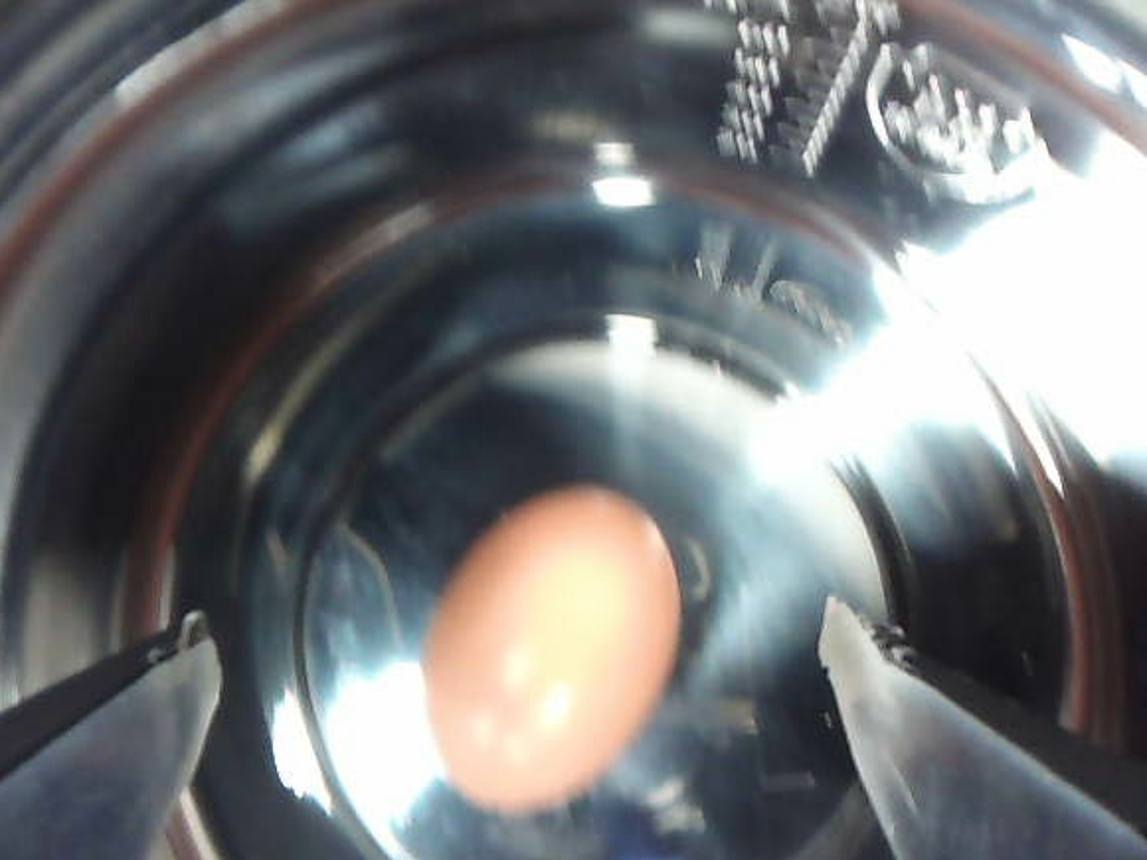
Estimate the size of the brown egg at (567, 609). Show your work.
Physical size ≈ 5.8 cm
Endpoints: (478, 804), (620, 497)
Apparent size = √((620 - 478)² + (804 - 497)²) = 338 px
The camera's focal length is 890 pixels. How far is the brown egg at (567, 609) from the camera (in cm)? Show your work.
Depth = focal length × physical size / apparent size = 890 × 5.8 / 338 = 15.3 cm
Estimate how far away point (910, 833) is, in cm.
11.2
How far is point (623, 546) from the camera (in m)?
0.149
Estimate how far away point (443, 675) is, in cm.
15.4
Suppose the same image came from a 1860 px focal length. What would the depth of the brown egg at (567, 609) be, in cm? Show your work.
Depth = focal length × physical size / apparent size = 1860 × 5.8 / 338 = 31.9 cm
